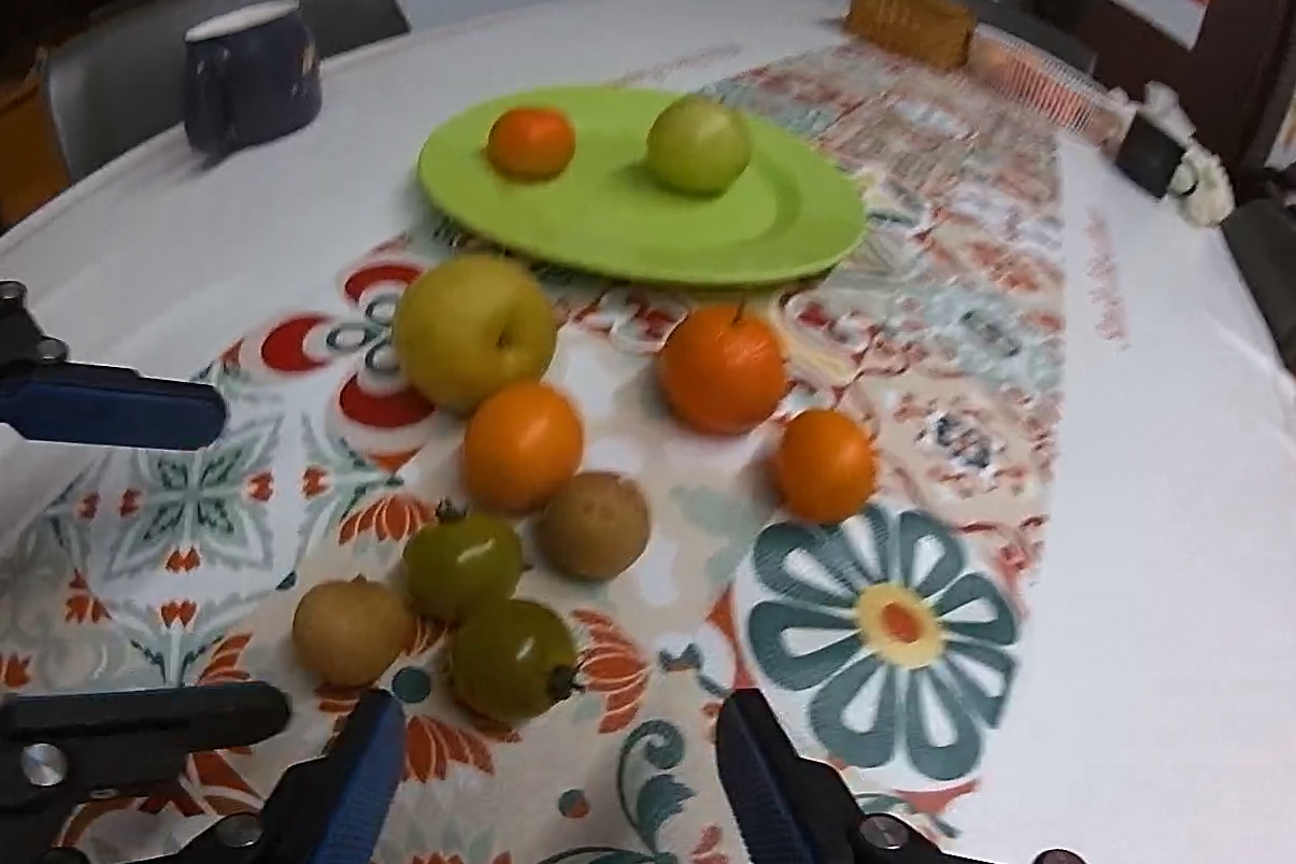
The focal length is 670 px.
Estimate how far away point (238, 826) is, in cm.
7.4
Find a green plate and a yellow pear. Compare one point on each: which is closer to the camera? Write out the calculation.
Green plate: at (765, 235), depth ≈ 27.1 cm
Yellow pear: at (473, 333), depth ≈ 17.9 cm
Comparison: 17.9 < 27.1
Closer to the camera: yellow pear
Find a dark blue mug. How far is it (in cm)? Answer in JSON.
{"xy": [250, 73], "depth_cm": 30.0}
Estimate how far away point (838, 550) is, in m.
0.187
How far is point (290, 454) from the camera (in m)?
0.200
